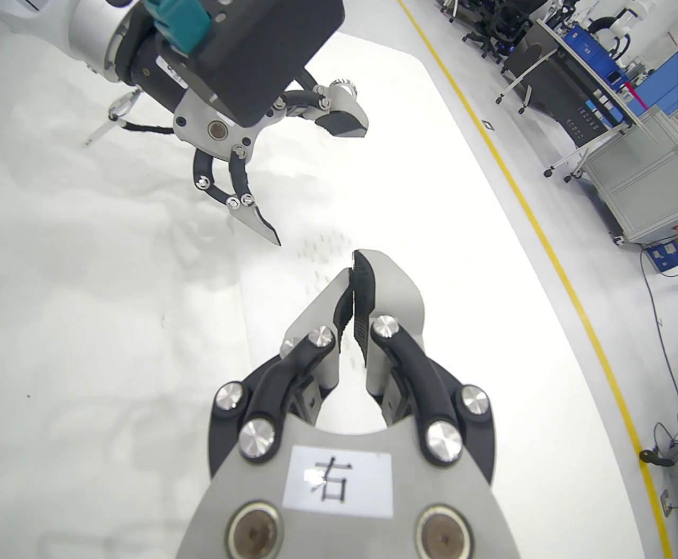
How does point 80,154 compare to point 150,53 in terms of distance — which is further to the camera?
point 80,154

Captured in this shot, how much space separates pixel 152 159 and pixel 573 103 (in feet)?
10.457

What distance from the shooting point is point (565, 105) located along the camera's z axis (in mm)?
2138

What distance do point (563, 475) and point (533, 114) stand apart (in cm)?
392.1

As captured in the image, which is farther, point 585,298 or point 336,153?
point 585,298

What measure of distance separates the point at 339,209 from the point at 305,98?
11.6cm

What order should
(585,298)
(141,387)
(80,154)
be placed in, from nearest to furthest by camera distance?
(141,387) < (80,154) < (585,298)

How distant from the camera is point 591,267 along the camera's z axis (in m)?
1.807

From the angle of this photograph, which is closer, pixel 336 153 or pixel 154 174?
pixel 154 174

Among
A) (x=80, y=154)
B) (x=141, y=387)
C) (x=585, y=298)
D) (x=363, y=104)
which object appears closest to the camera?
(x=141, y=387)

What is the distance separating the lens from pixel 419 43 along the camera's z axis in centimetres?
267.6

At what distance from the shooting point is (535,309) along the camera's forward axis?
0.312 metres

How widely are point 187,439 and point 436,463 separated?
181 mm

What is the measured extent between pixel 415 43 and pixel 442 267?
344.3cm

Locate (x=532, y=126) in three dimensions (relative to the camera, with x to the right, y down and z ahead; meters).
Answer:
(2.093, -1.557, 2.672)

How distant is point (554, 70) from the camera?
2.208 metres

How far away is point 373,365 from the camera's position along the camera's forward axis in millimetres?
91

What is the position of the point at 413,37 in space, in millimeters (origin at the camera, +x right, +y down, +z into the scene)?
(787, -2602, 2709)

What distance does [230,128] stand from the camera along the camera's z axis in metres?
0.167

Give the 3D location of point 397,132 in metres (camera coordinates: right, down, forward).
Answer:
(0.083, -0.205, 0.380)

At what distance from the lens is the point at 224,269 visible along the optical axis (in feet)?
0.707

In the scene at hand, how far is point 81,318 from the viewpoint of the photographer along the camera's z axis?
0.169 metres

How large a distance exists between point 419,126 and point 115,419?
0.506 meters
